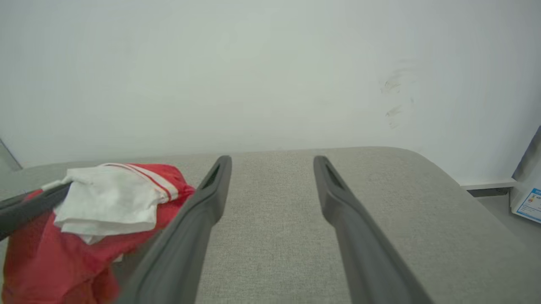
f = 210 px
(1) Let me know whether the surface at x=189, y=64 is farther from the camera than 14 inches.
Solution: Yes
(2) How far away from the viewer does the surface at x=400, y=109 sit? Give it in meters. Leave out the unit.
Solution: 0.620
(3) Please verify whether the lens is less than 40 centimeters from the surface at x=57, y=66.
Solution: No
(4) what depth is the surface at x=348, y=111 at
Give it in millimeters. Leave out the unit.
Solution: 628
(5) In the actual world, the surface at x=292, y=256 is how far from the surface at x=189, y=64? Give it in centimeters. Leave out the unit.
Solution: 55.6
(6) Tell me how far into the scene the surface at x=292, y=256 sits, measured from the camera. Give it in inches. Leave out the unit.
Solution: 9.9
